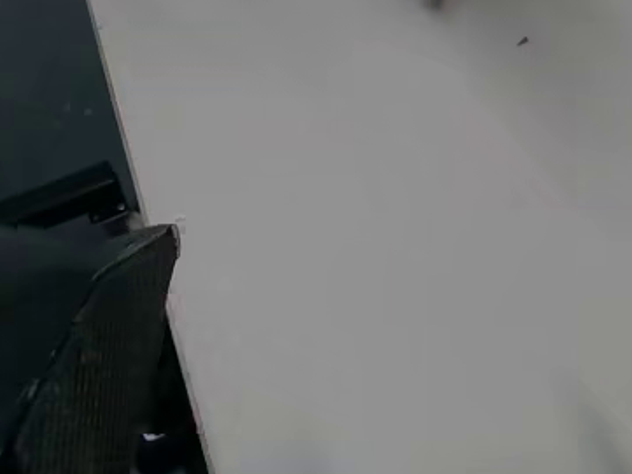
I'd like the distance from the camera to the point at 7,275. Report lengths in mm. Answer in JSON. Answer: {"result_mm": 388}
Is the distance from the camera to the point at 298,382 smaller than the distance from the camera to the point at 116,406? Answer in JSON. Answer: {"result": false}
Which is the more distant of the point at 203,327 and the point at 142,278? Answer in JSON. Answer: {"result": "point at 203,327"}
